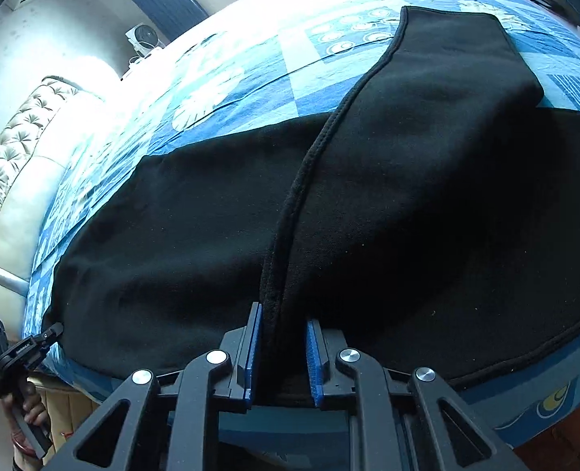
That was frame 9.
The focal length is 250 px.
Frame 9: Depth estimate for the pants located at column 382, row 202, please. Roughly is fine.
0.10 metres
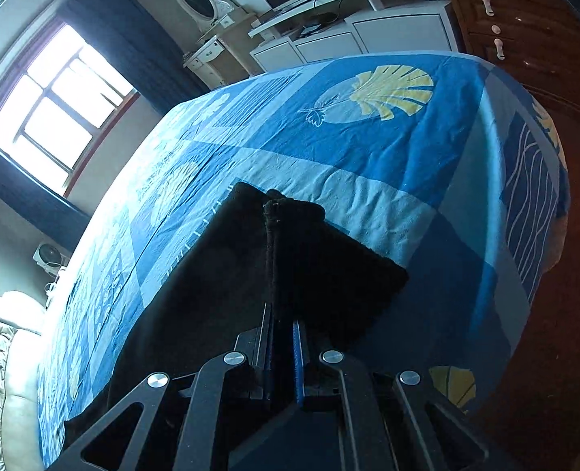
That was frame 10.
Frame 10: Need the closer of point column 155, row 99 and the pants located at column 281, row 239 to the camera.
the pants located at column 281, row 239
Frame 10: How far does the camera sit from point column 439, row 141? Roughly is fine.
0.15 metres
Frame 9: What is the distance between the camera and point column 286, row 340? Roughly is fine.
0.10 metres
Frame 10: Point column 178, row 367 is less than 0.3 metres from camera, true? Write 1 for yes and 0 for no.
1
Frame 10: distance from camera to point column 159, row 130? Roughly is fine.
1.06 metres
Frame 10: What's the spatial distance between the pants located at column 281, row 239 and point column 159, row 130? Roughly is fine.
1.28 metres
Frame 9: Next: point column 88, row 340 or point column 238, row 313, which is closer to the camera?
point column 238, row 313
